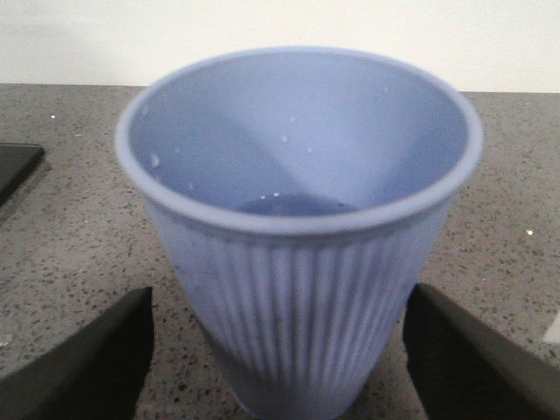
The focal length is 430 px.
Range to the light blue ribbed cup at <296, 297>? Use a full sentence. The estimated depth of the light blue ribbed cup at <296, 297> from the camera is 8 centimeters.
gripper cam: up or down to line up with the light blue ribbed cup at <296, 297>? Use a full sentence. To point right at the light blue ribbed cup at <296, 297>, the image-frame shift for the gripper is up.
